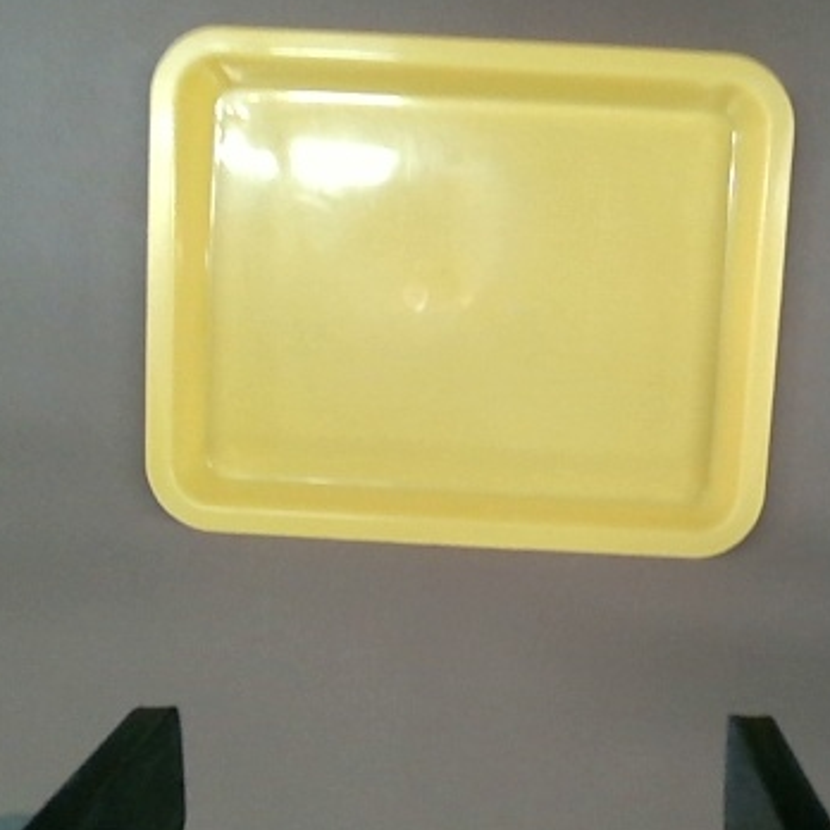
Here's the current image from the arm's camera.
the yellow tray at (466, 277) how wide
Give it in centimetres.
33.5 cm

